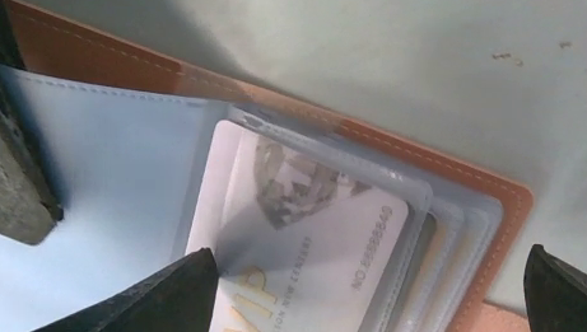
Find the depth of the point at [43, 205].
From the lens, the point at [43, 205] is about 135 mm away.
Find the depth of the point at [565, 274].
From the lens, the point at [565, 274] is about 114 mm away.
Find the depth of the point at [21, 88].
From the lens, the point at [21, 88] is about 126 mm away.
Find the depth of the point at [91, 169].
From the lens, the point at [91, 169] is about 139 mm away.
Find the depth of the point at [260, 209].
From the lens, the point at [260, 209] is about 149 mm away.
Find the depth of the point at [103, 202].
From the lens, the point at [103, 202] is about 144 mm away.
